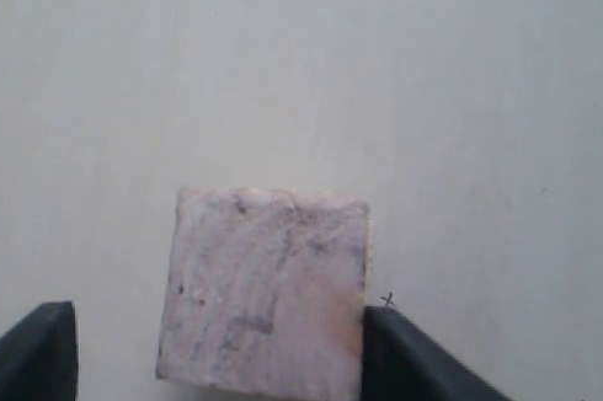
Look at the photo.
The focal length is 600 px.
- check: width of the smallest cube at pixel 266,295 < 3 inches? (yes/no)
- Yes
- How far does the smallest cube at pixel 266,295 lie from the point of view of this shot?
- Approximately 4.7 inches
